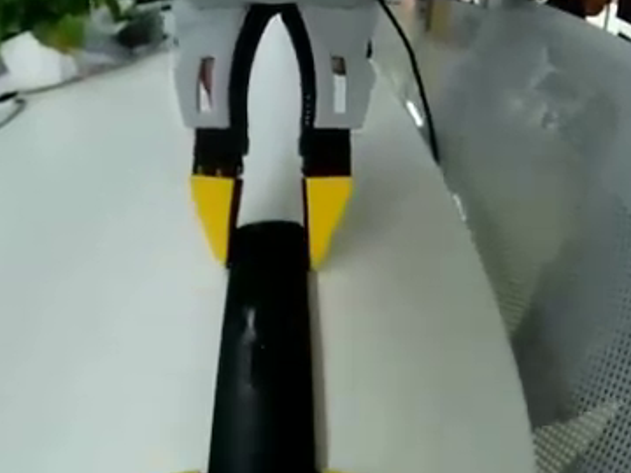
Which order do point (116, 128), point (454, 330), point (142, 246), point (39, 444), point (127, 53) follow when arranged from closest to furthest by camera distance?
point (39, 444) < point (454, 330) < point (142, 246) < point (116, 128) < point (127, 53)

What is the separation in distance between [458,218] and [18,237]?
12.18 inches

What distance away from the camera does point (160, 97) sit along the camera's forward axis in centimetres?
39.2

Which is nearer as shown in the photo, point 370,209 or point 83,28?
point 370,209

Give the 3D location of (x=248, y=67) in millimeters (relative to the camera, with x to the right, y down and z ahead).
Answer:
(-30, -83, 165)

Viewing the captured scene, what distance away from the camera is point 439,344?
0.160 metres

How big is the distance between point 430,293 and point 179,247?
0.456 ft

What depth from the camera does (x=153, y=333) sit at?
0.158 meters

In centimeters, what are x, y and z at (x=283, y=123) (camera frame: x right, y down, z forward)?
(-2.7, -10.1, 32.1)

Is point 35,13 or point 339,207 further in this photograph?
point 35,13

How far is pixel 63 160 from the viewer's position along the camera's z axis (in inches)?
11.49

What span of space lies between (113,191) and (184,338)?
0.151 metres

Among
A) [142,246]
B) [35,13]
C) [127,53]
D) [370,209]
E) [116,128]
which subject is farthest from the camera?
[127,53]

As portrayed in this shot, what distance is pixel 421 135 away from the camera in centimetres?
31.5

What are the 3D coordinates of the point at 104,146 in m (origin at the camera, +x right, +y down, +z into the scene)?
(-0.196, -0.092, 0.305)

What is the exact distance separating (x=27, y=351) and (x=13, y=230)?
127 mm

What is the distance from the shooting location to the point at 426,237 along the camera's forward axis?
0.700 ft

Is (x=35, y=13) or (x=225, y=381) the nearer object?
(x=225, y=381)

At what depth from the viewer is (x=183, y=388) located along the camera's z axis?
14.0 centimetres

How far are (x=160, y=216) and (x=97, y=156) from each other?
132 millimetres

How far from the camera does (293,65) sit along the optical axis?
1.502 feet

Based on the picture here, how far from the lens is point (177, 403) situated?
5.27 inches

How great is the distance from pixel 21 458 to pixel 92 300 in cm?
9.3
